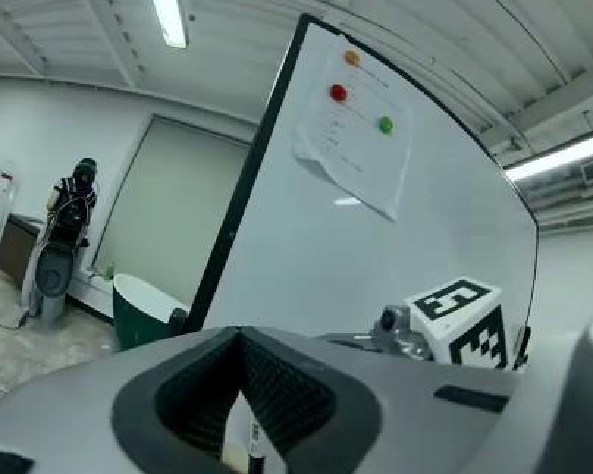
i need the depth for the surface at (126, 192)
(A) 129 cm (B) 201 cm
Answer: B
How much distance lies between the surface at (294, 153) and the surface at (112, 78), point to point?
(A) 1865 cm (B) 588 cm (C) 331 cm (D) 1047 cm
Answer: C
distance the surface at (326, 104) and the surface at (102, 214)
(A) 272 cm (B) 539 cm
Answer: A
Of the surface at (102, 214) and the surface at (294, 153), which is a longer way from the camera?
(A) the surface at (102, 214) (B) the surface at (294, 153)
Answer: A
Please compute the straight-line distance between the surface at (310, 269) and the surface at (237, 72).
(A) 479 cm (B) 231 cm
Answer: B
Pick the nearer of the surface at (237, 72) and the surface at (326, 104).
(A) the surface at (237, 72) (B) the surface at (326, 104)
Answer: B
